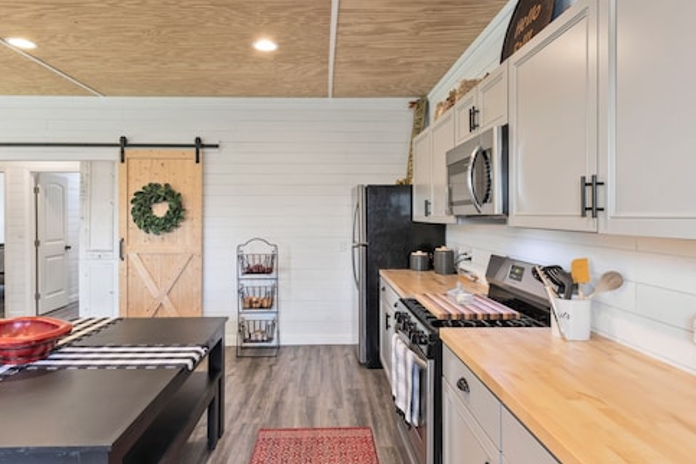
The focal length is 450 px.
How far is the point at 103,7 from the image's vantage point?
8.60 feet

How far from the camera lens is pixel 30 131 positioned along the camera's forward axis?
4.66 m

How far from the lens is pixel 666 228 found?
3.73 feet

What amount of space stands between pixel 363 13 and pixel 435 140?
106 centimetres

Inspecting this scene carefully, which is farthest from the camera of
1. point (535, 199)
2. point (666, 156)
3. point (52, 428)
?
point (535, 199)

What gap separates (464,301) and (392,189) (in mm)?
1810

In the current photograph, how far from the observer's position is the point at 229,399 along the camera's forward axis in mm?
3502

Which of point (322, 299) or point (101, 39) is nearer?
point (101, 39)

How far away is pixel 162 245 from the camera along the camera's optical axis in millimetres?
4751

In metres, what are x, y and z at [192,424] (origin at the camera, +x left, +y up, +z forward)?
(0.80, -0.98, 2.29)

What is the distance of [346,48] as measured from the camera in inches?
132

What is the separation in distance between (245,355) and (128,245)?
173cm

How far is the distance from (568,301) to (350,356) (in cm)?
298

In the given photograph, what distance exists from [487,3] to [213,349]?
2.73m

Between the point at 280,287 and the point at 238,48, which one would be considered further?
the point at 280,287

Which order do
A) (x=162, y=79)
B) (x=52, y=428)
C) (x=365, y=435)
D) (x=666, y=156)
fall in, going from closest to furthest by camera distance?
(x=666, y=156) < (x=52, y=428) < (x=365, y=435) < (x=162, y=79)

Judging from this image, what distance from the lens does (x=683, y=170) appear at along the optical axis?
1075 millimetres

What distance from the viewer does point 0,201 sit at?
846 cm

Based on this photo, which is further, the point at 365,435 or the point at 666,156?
the point at 365,435

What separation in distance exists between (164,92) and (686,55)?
4.54m

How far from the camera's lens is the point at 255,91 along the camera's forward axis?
4.49 metres

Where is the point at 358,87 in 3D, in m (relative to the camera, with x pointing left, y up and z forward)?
(-0.09, 1.44, 4.38)

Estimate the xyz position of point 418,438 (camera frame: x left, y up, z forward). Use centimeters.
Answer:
(-34, -100, 221)
